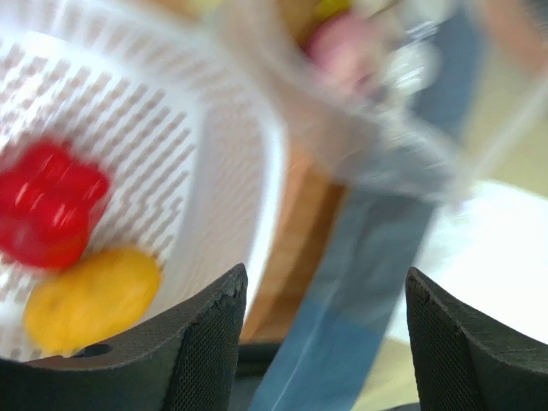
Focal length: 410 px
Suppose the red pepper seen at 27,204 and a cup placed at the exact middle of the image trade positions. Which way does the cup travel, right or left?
left

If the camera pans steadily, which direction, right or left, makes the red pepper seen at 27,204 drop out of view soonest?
right

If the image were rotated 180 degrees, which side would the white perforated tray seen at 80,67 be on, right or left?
right

